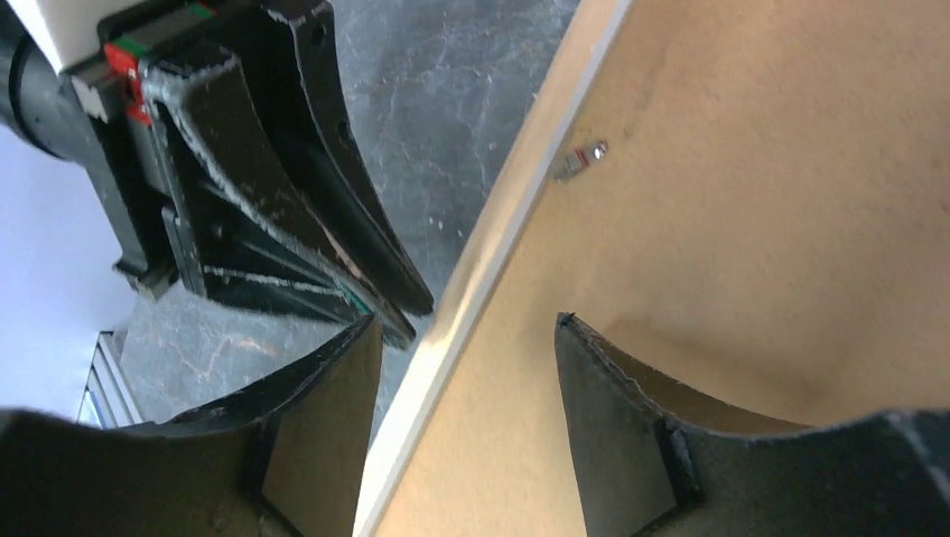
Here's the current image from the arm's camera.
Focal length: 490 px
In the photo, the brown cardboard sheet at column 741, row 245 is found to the right of the gripper.
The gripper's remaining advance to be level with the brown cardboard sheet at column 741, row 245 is 15 millimeters.
